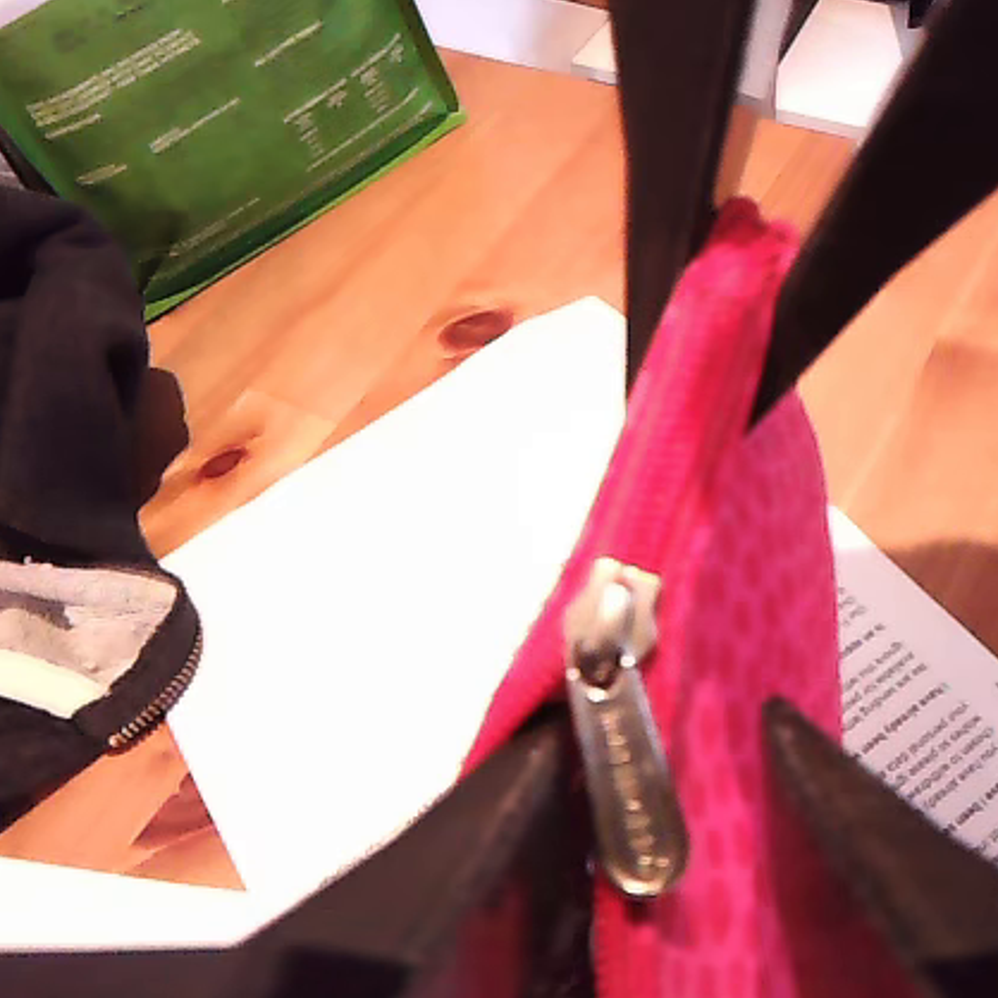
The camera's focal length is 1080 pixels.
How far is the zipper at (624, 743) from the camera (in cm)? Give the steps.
True size ≈ 3.5 cm
Edges: (604, 557), (642, 896)
Apparent size = √((642 - 604)² + (896 - 557)²) = 341 px
Distance from the camera = focal length · true size / apparent size = 1080 · 3.5 / 341 = 11.1 cm
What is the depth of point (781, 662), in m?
0.160
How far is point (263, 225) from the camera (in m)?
0.466
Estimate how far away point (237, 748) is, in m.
0.336
